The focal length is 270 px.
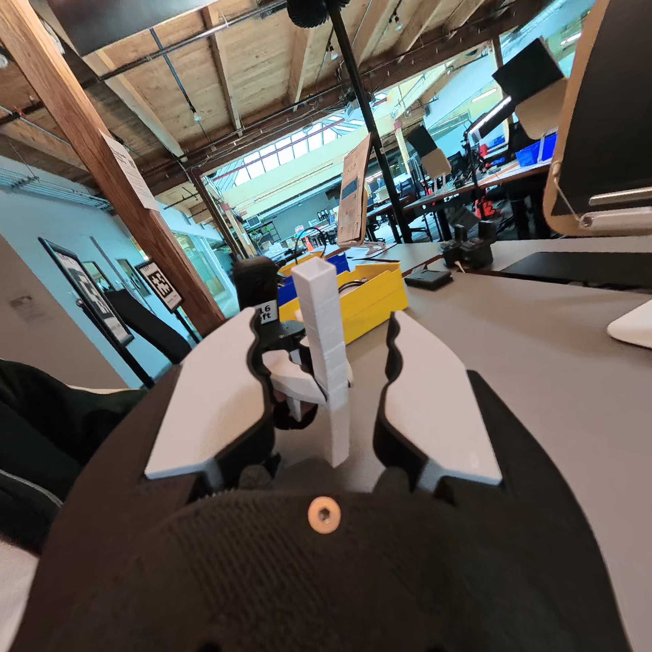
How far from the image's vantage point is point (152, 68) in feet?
10.983

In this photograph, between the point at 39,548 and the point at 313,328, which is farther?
the point at 39,548

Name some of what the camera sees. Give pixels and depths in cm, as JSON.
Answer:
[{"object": "dark keyboard", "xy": [581, 267], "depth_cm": 46.1}]

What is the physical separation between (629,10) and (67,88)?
2252mm

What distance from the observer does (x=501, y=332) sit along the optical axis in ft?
1.320

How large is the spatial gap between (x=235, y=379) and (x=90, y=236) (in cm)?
598.2

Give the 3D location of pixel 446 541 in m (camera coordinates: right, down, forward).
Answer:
(0.021, 0.037, 0.047)

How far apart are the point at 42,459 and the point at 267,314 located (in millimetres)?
278

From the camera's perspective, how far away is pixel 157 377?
13.784 ft

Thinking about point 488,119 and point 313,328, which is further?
point 488,119

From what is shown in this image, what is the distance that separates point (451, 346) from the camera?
0.425m

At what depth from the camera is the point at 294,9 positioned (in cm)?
132.2

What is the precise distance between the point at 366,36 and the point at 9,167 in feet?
17.840

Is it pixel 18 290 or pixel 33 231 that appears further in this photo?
pixel 33 231

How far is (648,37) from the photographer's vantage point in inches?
8.66

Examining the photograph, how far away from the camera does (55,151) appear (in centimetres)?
356.2

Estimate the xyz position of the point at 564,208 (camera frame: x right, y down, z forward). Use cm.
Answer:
(25.1, -12.3, 28.7)

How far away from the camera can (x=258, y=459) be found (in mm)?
74
